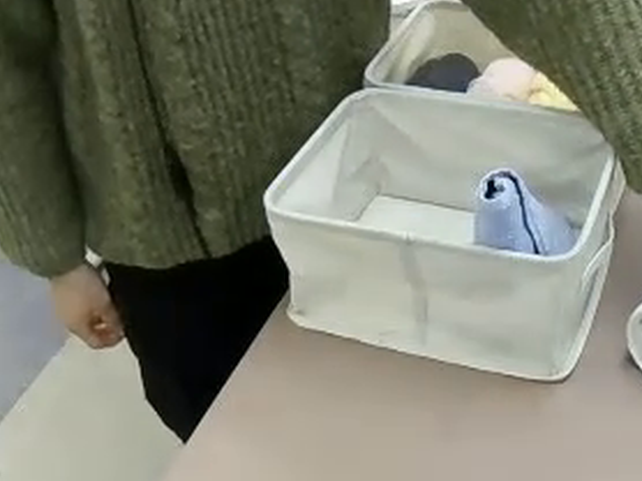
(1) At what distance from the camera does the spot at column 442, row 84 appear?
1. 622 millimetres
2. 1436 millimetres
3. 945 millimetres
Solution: 3
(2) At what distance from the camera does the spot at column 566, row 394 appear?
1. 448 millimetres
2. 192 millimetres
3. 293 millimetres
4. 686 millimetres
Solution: 4
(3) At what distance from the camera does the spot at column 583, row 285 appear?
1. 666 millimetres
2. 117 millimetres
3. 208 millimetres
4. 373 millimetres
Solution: 1
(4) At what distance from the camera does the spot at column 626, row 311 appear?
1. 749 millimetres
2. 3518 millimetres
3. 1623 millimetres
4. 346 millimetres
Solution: 1
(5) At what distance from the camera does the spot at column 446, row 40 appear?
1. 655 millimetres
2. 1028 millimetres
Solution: 2
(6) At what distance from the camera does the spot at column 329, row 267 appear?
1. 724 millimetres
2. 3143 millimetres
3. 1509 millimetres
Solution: 1
